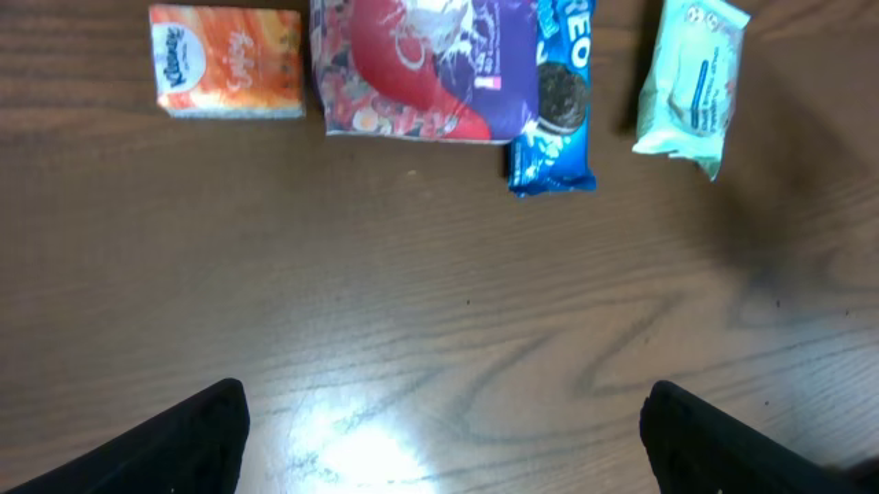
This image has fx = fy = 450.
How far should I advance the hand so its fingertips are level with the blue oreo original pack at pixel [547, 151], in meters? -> 0.208
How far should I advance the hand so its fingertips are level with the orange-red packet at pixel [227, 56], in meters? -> 0.181
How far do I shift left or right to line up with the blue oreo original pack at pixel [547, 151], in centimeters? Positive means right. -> +6.6
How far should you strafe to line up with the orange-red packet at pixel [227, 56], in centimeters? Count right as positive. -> -11.2
